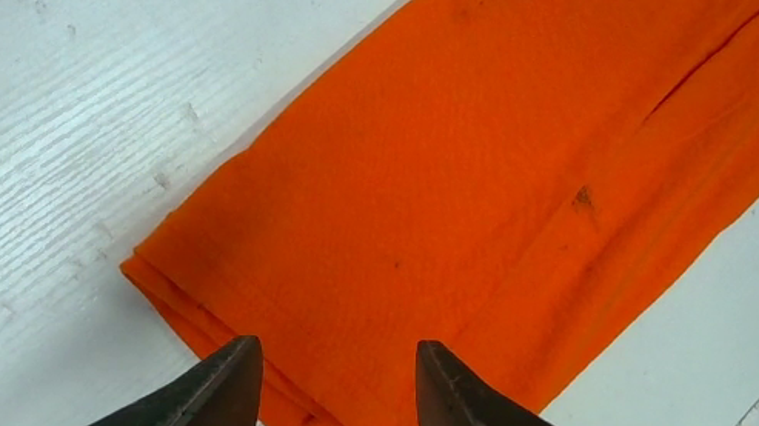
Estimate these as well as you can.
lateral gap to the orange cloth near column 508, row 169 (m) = 0.08 to the right
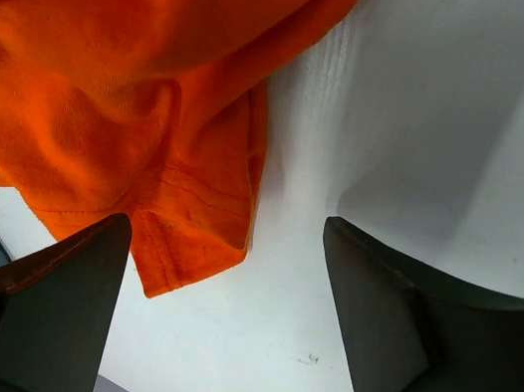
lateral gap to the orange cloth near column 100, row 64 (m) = 0.03 to the left
